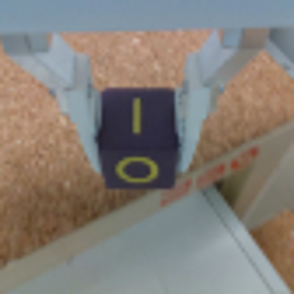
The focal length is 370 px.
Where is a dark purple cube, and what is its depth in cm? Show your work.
Location: (138, 141)
Edges: (99, 138), (176, 138)
Apparent span = 176 - 99 = 77 px
Real span ≈ 3.5 cm
Depth = focal length * real span / apparent span = 370 * 3.5 / 77 = 16.8 cm
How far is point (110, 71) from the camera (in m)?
0.255
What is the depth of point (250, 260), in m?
0.313
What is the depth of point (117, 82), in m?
0.252
